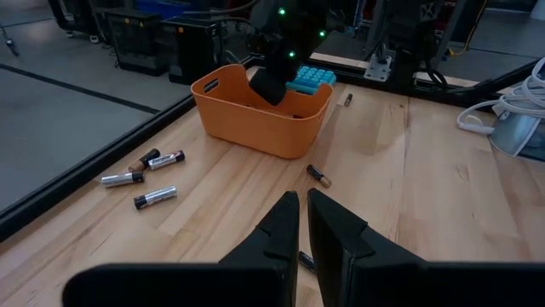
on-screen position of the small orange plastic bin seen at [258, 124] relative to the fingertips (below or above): above
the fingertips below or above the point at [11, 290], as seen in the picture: above
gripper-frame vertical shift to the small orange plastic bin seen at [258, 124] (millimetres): down by 37
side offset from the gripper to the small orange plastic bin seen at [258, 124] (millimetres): left by 33
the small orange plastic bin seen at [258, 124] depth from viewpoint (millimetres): 389
